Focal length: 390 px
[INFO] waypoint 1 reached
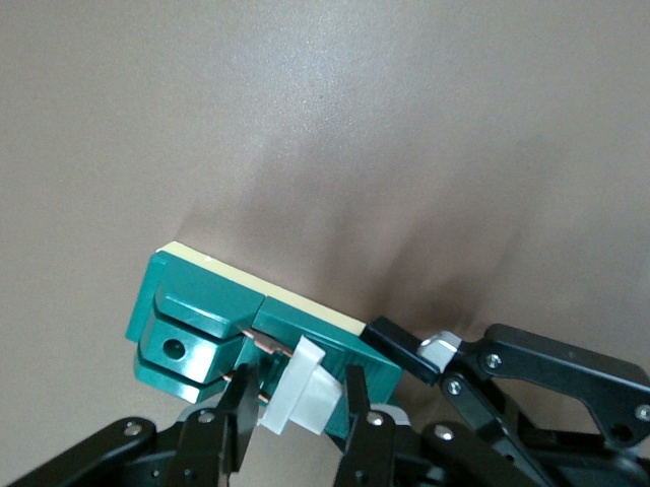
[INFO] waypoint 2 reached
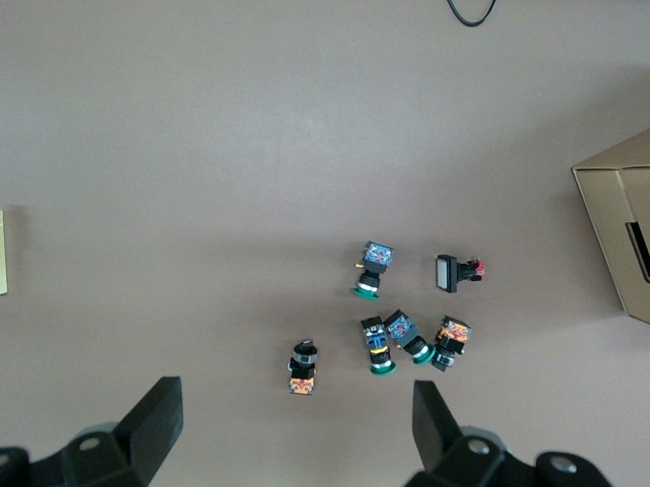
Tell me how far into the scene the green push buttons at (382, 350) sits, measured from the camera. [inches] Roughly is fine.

22

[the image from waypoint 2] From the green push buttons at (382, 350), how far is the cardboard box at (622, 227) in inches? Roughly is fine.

14

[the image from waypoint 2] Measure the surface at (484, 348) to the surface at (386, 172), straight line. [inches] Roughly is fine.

12

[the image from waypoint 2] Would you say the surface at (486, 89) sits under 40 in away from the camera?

Yes

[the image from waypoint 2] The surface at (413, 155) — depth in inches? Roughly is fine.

22

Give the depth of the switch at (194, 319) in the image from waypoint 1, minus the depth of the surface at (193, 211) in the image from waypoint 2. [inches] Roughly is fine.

-16

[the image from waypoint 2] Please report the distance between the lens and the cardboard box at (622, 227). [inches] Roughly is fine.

20

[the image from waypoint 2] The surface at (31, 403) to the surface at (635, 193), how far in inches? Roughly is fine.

34

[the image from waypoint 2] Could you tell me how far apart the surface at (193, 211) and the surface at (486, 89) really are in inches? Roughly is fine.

17

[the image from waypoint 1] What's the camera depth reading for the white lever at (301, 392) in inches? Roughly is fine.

6

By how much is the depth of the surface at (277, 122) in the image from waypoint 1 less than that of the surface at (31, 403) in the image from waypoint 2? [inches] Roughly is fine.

16

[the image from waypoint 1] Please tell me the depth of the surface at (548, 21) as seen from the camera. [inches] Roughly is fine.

6

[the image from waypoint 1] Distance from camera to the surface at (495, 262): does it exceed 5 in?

Yes

